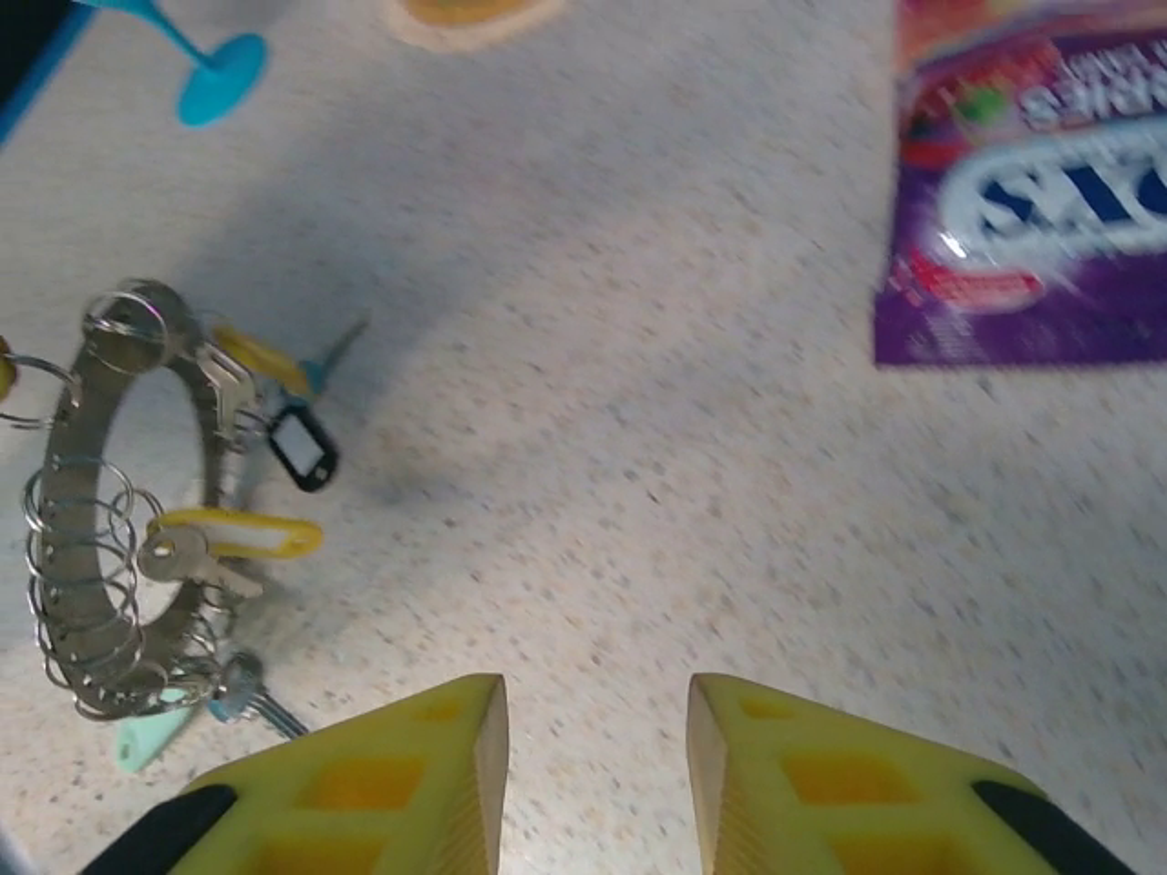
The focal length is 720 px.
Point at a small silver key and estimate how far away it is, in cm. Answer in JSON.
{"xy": [241, 697], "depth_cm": 26.6}
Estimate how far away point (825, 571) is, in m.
0.206
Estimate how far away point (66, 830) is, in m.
0.280
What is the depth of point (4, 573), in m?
0.356
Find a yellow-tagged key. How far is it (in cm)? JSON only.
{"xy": [301, 533], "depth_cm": 22.8}
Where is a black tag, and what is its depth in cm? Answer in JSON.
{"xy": [301, 445], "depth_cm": 30.5}
